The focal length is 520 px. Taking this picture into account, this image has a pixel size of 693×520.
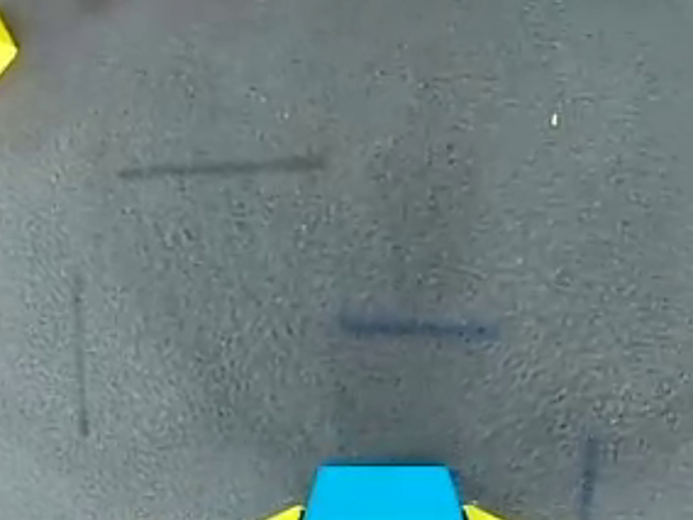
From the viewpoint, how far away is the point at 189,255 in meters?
0.120

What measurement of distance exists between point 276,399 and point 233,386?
11mm

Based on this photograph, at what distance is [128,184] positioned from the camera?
122mm

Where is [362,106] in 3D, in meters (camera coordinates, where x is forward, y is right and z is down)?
(0.116, 0.003, -0.036)

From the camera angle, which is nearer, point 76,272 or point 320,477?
point 320,477

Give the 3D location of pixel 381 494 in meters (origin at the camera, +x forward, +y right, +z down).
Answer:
(0.094, 0.006, 0.046)

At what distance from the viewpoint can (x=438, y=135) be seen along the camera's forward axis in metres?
0.114

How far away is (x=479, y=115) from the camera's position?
0.114 metres

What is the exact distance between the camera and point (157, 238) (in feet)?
0.395

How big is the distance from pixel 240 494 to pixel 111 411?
4.0 centimetres

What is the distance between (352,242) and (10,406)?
110 millimetres

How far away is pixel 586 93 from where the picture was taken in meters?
0.111

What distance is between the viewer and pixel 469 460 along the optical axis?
111 millimetres

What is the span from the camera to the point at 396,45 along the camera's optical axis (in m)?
0.116

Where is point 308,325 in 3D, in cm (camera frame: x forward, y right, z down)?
(11.6, -0.9, 1.5)

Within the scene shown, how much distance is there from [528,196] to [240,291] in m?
0.069

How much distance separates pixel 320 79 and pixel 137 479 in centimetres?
11.0

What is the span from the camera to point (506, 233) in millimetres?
112
